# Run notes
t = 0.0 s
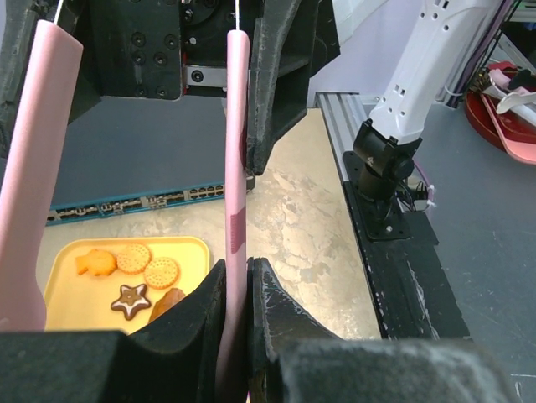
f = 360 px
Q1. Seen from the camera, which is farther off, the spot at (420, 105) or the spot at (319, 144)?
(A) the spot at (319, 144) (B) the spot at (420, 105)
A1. A

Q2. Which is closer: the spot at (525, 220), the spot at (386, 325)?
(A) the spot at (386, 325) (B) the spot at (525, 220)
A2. A

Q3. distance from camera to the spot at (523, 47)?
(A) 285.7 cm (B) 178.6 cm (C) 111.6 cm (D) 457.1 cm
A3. C

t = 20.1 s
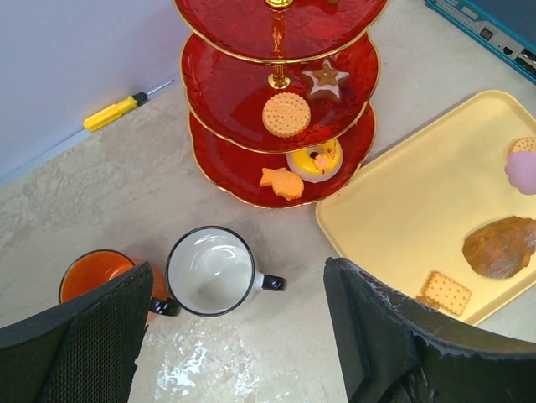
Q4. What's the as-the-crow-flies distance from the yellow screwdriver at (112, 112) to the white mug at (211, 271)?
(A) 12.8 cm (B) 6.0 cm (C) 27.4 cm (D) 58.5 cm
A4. C

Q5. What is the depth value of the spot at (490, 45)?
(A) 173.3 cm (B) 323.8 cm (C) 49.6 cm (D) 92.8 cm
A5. C

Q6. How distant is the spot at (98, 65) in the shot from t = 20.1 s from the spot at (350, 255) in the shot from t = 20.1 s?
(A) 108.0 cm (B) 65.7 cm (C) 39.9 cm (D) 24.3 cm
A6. C

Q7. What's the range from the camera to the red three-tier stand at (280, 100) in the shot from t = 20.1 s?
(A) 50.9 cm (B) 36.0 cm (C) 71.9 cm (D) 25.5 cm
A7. B

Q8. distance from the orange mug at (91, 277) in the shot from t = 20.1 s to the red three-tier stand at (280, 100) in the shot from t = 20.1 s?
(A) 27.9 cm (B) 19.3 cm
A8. A

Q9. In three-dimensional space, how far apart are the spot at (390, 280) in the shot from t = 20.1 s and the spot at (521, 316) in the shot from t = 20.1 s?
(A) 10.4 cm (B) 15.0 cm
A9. B

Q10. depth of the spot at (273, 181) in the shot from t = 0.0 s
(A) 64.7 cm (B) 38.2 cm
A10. A

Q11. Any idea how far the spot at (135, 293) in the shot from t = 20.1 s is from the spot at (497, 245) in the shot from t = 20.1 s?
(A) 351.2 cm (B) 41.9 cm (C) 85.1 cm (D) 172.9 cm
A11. B

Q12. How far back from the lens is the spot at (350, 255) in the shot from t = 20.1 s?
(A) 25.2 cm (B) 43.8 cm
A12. B

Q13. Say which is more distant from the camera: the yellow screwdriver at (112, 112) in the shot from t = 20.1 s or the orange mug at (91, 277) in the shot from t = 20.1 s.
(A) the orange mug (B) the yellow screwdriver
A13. B

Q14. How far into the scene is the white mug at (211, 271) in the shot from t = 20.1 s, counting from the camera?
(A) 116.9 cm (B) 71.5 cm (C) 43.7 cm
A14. C

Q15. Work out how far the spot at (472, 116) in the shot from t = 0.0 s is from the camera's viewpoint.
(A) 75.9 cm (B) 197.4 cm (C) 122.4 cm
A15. A

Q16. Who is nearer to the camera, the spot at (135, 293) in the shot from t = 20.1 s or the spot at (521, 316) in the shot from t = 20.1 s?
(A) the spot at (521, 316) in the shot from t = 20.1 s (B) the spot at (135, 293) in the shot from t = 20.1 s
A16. B

